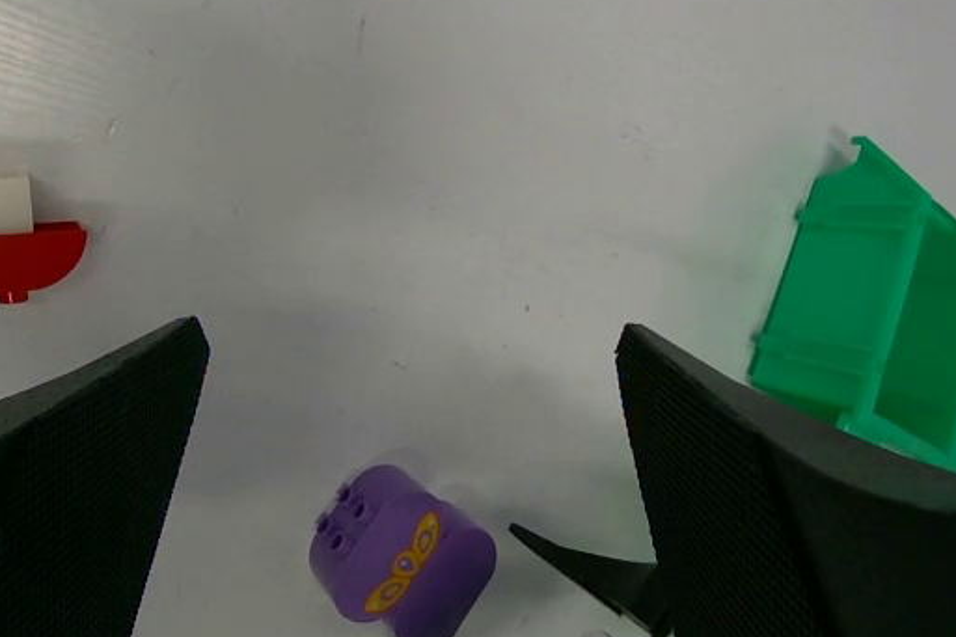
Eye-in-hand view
Input: Taking the green tray @ 947,352 as the fixed target, in which direction, right or left, must the purple lego @ 399,557 travel within the frame?
Output: right
Input: Would the gripper, opening to 11 cm, be wide enough for the purple lego @ 399,557? Reply YES or NO.
Output: YES
Input: Does the purple lego @ 399,557 need to move down or up in the image so that it reaches the green tray @ 947,352?
Output: up
Input: Would you say the green tray @ 947,352 is farther from the viewer than the purple lego @ 399,557, or closer to the viewer?
Output: farther
